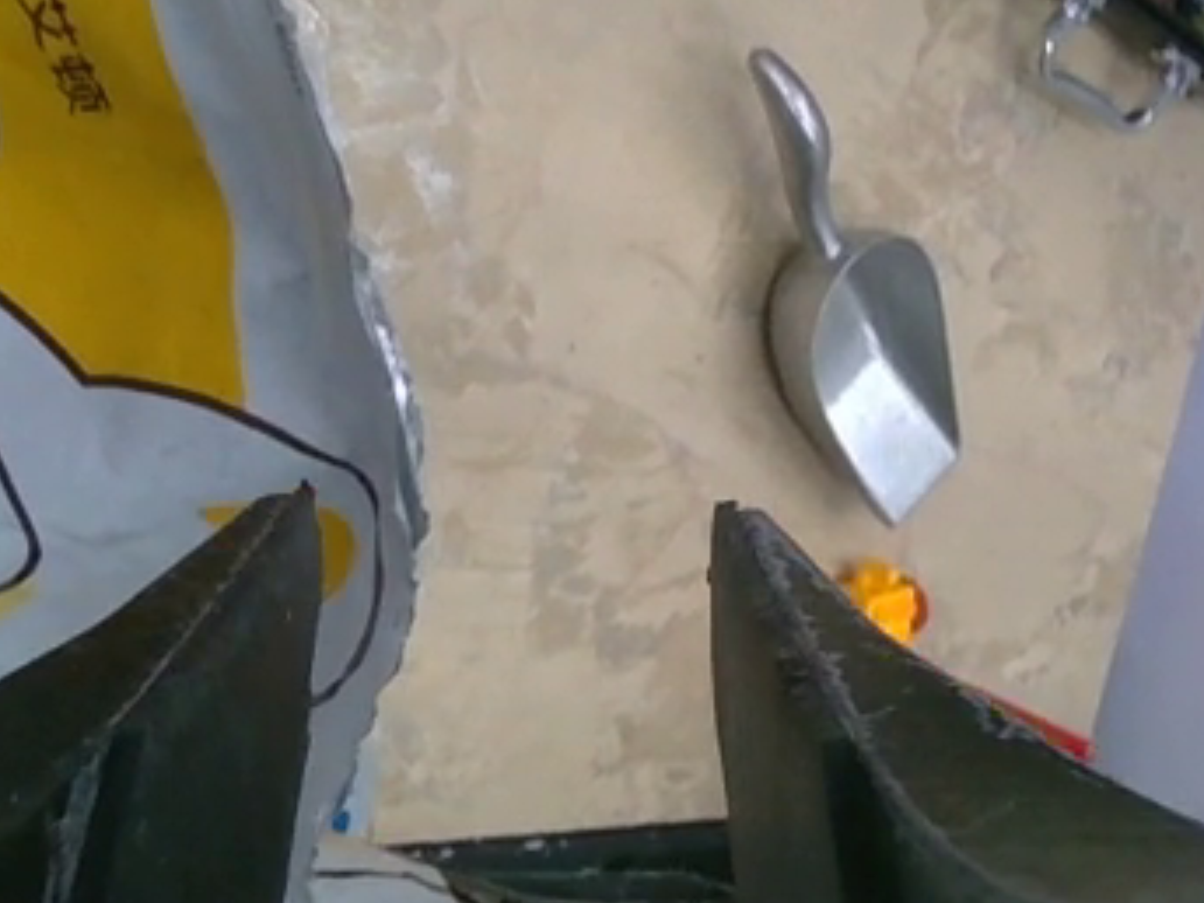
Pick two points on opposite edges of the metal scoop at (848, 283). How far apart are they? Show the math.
Real size ≈ 7.1 cm
Edges: (773, 295), (936, 271)
Size in the image = sqrt((936 - 773)^2 + (295 - 271)^2) = 165 px
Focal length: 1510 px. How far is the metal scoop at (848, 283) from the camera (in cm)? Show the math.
Depth = focal length * real size / size in the image = 1510 * 7.1 / 165 = 65.0 cm
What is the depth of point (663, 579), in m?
0.617
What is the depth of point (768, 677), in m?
0.104
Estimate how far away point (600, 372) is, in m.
0.575
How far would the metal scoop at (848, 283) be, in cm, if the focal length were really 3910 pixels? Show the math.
Depth = focal length * real size / size in the image = 3910 * 7.1 / 165 = 168.2 cm
